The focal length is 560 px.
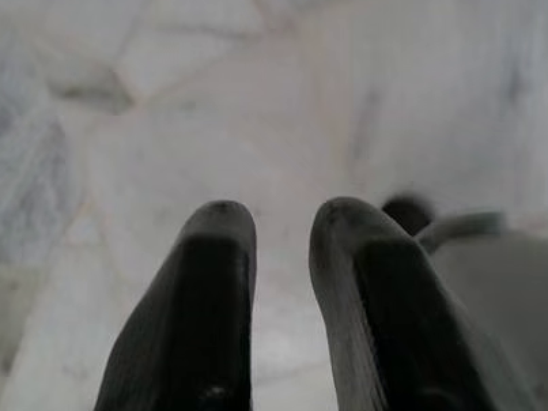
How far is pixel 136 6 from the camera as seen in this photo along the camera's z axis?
69.8cm

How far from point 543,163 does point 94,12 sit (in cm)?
58.9

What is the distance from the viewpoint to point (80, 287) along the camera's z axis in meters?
0.74

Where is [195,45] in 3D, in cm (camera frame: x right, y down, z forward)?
(-10.1, -20.4, 69.2)

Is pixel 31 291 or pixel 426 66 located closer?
pixel 426 66

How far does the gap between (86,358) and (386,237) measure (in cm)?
74.7

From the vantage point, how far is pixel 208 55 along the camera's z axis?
0.69 metres

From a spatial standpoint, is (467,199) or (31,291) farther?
(31,291)

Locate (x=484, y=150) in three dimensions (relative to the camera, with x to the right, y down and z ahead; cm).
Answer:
(24.6, -6.5, 66.0)

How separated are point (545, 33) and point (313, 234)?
65.8 centimetres

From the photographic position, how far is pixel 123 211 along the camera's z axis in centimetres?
72.0

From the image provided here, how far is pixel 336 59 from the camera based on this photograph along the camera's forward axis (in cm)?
67.2

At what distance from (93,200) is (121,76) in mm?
168

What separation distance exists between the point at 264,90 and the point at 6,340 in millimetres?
499

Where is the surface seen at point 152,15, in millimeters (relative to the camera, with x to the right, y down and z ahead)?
(-157, -246, 696)

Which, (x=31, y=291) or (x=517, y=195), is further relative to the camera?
(x=31, y=291)

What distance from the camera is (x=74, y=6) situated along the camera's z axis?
71.3cm

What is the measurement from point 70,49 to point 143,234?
0.27 m

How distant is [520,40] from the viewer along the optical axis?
64.7cm

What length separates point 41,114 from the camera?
0.73 meters

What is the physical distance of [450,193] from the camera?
0.67 meters
